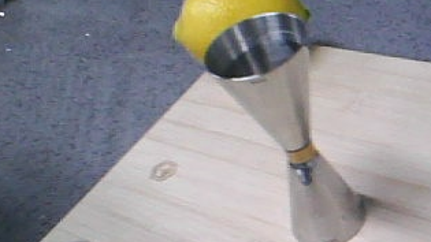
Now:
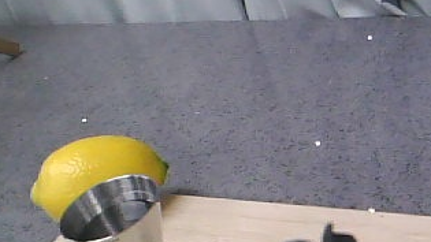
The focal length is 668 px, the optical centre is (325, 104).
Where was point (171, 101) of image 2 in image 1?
out of view
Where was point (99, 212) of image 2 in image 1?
[244, 50]
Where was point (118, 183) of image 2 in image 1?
[264, 21]
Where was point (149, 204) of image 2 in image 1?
[297, 46]
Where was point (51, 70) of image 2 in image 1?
out of view
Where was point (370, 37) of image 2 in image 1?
out of view
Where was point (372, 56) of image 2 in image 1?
out of view
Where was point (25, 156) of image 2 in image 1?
out of view
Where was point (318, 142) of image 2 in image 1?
out of view
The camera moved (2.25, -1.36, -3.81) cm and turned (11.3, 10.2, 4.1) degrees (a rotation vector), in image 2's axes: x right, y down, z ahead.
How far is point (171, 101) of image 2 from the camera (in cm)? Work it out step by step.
In image 1: out of view, so can't triangulate
Depth by eye ≈ 67.3 cm
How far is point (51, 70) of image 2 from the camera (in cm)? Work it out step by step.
In image 1: out of view, so can't triangulate
Depth by eye ≈ 80.6 cm
